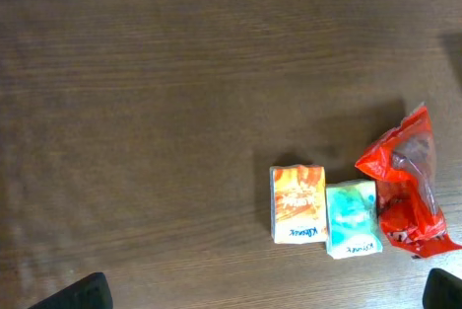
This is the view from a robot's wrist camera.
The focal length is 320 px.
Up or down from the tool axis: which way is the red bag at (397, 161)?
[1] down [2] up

1

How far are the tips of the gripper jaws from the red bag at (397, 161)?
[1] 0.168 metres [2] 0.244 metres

2

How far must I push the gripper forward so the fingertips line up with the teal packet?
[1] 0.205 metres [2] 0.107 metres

1

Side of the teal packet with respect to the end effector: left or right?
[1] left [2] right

2

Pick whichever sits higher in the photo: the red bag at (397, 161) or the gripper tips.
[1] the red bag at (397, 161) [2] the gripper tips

1

